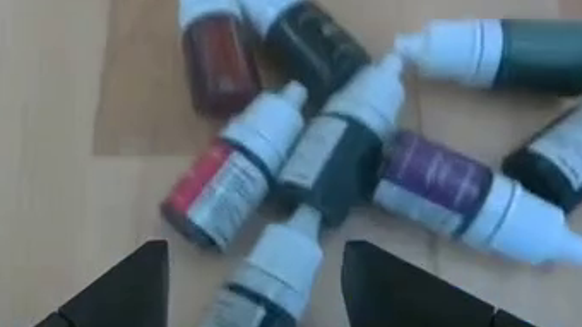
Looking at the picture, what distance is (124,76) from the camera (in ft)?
0.51

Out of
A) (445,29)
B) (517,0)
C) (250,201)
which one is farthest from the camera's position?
(517,0)

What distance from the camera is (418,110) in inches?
6.18

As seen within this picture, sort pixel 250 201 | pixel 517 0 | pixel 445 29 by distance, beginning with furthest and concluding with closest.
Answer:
pixel 517 0 > pixel 445 29 > pixel 250 201

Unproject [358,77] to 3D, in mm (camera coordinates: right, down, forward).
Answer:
(16, -21, 144)

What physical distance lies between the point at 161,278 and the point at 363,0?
114mm

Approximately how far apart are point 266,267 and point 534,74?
0.274 ft

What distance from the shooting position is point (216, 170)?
12.8 centimetres

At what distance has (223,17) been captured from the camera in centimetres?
14.7

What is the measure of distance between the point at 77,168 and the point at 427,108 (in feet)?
0.31

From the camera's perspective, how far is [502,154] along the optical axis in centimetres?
15.3

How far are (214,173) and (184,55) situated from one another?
38 mm

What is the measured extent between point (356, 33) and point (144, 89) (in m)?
0.06

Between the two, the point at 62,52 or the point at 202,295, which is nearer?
the point at 202,295

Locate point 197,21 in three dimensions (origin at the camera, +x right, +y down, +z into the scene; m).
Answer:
(-0.025, -0.038, 0.146)

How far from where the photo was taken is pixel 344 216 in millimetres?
134

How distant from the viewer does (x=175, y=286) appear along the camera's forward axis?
0.440ft

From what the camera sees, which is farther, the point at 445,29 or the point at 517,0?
the point at 517,0

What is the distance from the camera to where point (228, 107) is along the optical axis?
0.467ft

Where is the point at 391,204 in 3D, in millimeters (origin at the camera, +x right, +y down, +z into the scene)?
(23, 10, 136)

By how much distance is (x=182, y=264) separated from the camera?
0.448 feet

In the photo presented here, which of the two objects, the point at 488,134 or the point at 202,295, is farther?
the point at 488,134

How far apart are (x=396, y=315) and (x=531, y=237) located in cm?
5.8
